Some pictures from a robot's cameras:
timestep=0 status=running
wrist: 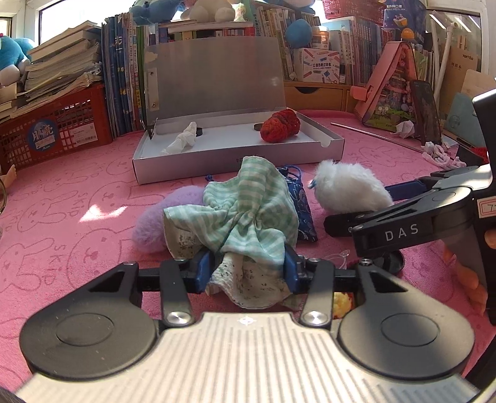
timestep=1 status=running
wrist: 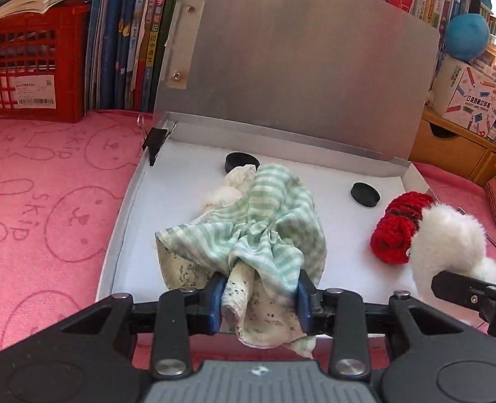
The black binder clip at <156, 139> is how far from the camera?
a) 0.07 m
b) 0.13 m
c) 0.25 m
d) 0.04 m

c

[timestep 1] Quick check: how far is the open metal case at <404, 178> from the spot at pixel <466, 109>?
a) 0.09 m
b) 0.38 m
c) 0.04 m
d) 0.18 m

d

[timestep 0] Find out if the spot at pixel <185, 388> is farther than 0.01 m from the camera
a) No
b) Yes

b

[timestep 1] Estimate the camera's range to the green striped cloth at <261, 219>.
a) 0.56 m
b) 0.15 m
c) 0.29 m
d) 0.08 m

b

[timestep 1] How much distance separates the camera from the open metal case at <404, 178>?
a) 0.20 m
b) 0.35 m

b

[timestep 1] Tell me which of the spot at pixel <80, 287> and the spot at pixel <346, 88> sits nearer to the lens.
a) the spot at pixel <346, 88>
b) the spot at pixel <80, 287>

b

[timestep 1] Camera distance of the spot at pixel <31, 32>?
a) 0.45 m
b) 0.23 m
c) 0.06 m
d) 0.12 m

b

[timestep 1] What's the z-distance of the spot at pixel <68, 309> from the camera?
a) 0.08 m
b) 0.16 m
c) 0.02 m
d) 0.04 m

b

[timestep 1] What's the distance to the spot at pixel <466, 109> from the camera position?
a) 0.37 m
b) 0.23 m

a

